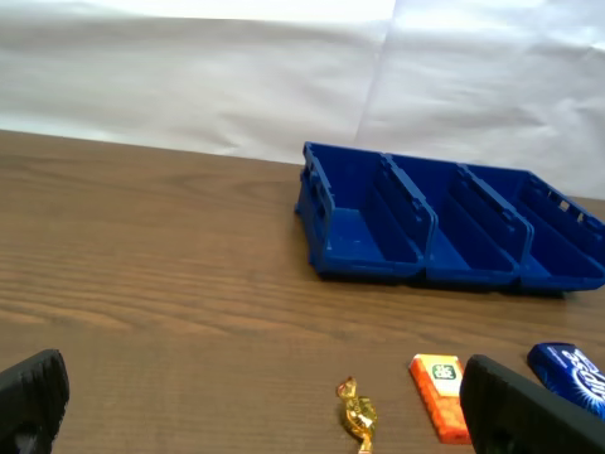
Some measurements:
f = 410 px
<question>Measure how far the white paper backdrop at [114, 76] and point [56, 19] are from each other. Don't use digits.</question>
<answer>nine centimetres</answer>
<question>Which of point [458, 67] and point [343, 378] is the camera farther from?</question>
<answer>point [458, 67]</answer>
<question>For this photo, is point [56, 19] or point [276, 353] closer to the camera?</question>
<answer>point [276, 353]</answer>
